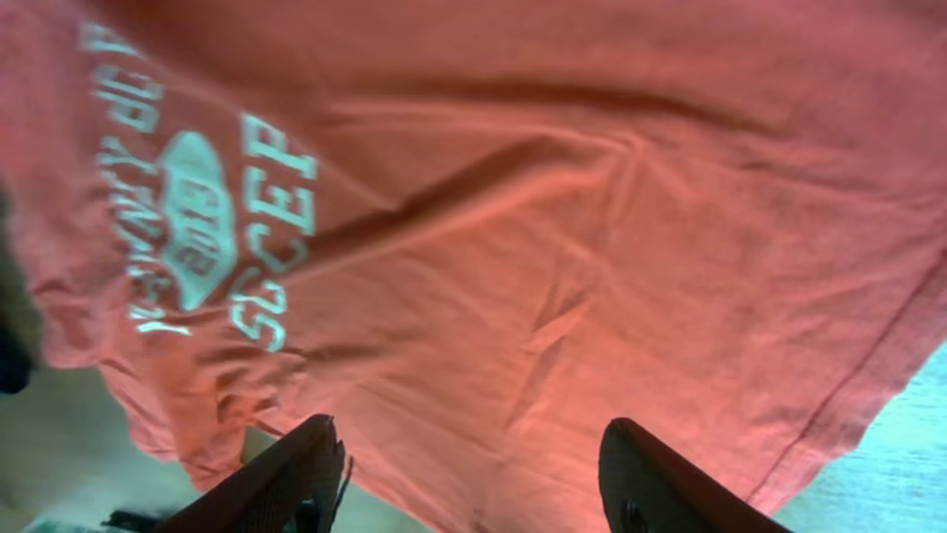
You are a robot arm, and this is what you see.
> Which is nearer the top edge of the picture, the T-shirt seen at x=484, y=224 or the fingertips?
the T-shirt seen at x=484, y=224
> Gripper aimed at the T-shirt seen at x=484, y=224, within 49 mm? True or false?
true
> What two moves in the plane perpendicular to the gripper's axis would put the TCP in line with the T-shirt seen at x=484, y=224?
right 7 mm, down 21 mm
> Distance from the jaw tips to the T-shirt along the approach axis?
186 mm
